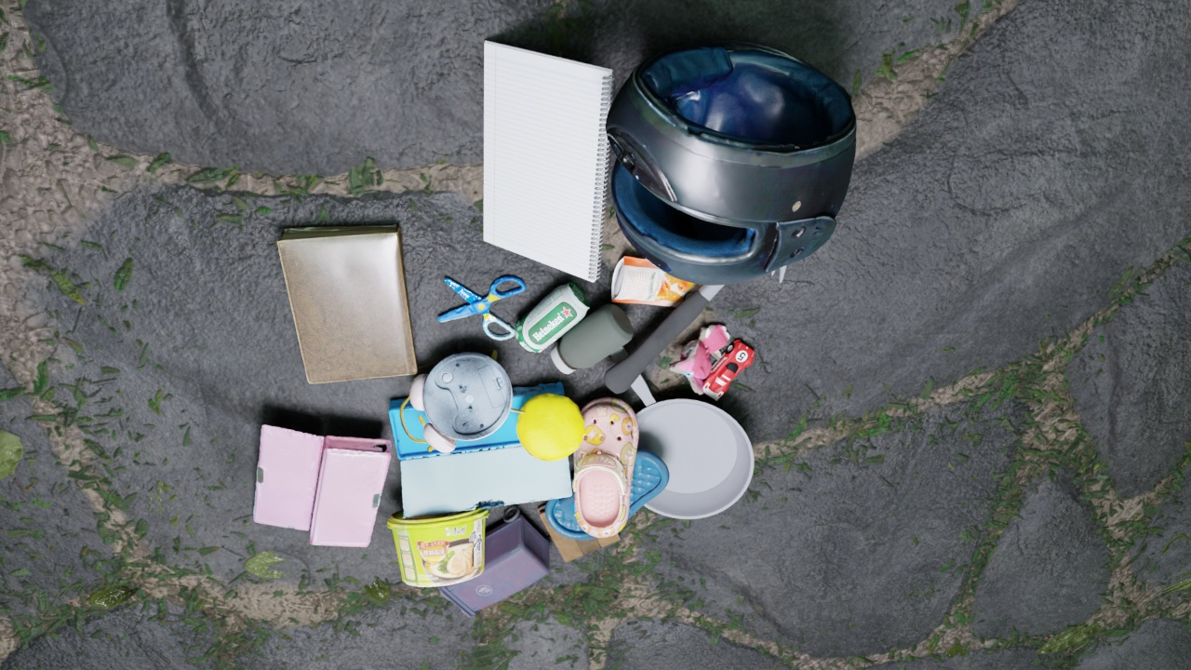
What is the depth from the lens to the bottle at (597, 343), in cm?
114.3
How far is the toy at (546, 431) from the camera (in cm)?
116.8
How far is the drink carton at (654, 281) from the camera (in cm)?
114.1
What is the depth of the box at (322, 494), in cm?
121.0
